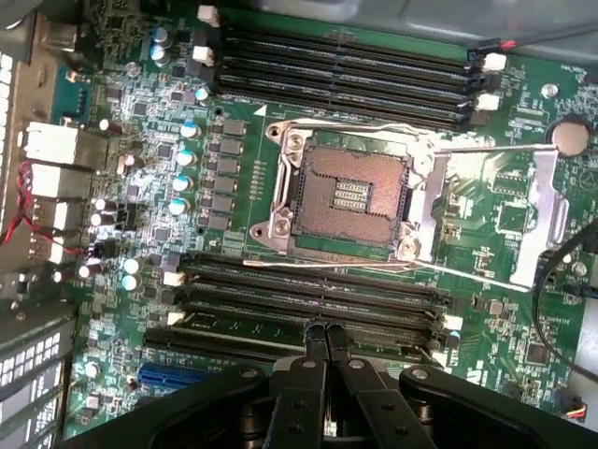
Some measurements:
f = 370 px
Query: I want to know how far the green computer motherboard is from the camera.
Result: 20.3 centimetres
